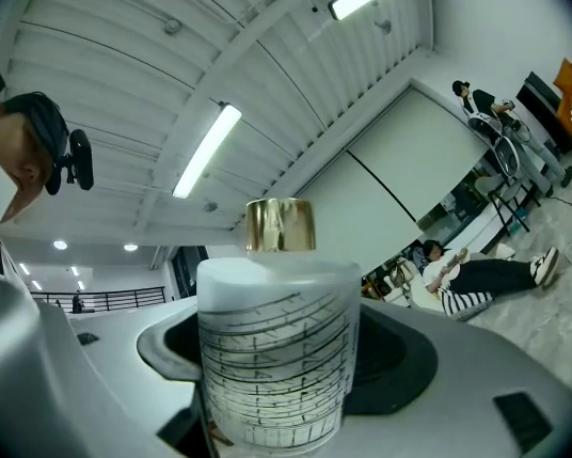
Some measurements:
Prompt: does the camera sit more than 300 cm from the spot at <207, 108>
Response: no

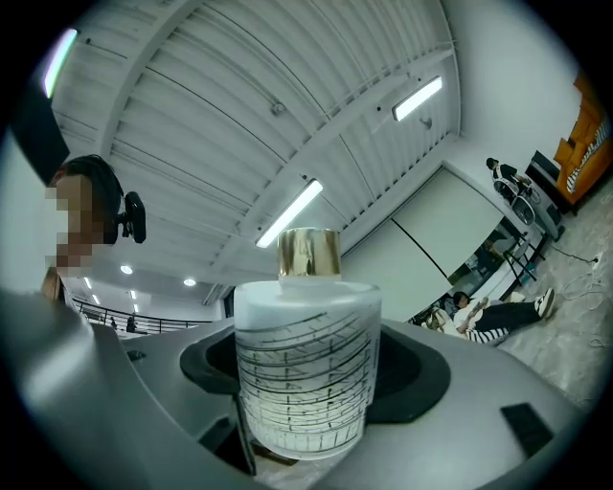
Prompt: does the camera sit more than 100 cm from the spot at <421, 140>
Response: yes

